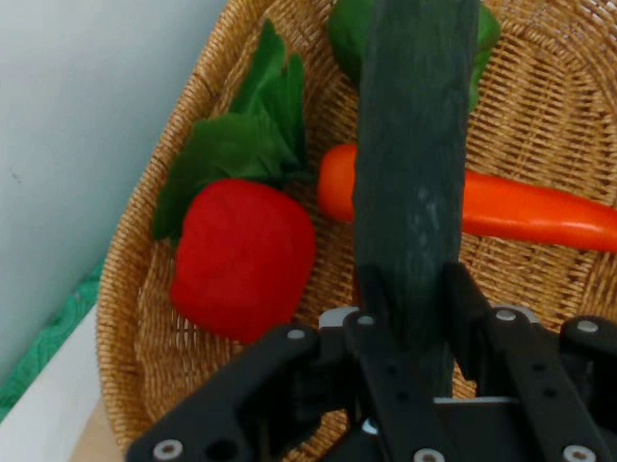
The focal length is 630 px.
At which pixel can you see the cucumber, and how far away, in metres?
(413, 167), 0.178 metres

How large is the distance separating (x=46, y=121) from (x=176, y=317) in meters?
0.232

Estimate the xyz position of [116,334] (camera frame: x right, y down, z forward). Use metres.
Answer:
(-0.087, 0.047, 0.289)

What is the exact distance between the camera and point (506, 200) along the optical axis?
1.044ft

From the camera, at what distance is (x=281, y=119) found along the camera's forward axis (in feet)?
1.103

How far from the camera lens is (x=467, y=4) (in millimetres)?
174

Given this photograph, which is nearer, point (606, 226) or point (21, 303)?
point (606, 226)

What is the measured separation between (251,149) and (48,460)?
0.678ft

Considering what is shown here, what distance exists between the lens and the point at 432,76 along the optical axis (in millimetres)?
174

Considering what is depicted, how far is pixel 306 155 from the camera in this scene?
14.18 inches

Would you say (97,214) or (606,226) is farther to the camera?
(97,214)

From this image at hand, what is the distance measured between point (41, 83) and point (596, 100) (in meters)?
0.365

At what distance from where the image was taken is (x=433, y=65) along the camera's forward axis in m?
0.173

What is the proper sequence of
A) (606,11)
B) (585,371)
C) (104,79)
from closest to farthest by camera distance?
1. (585,371)
2. (606,11)
3. (104,79)

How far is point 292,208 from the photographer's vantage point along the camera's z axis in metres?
0.307

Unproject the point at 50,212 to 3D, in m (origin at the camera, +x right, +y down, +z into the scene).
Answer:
(-0.218, -0.015, 0.538)

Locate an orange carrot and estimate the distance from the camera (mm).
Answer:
[529,211], 317 mm

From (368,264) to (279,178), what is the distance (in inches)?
6.34

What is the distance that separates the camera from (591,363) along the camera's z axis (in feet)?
0.463
